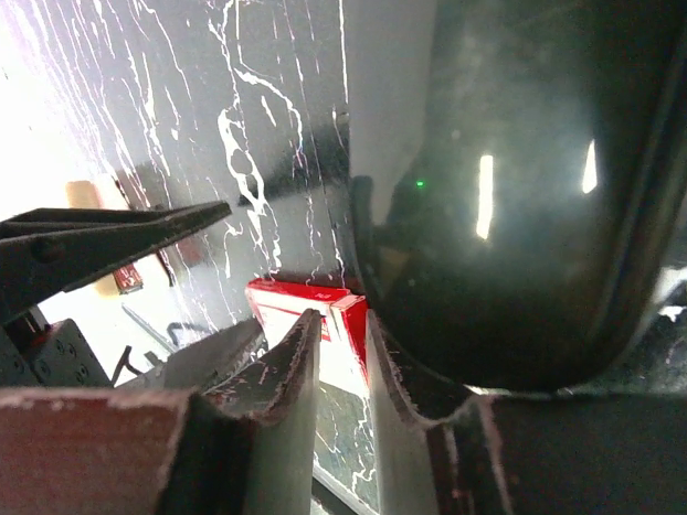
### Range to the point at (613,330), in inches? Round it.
3 in

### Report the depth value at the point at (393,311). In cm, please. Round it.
14 cm

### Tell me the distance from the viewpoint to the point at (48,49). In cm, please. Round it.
34 cm

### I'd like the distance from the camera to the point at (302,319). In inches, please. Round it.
5 in

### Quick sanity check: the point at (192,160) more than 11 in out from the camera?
nope

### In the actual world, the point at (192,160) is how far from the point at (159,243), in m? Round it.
0.07 m

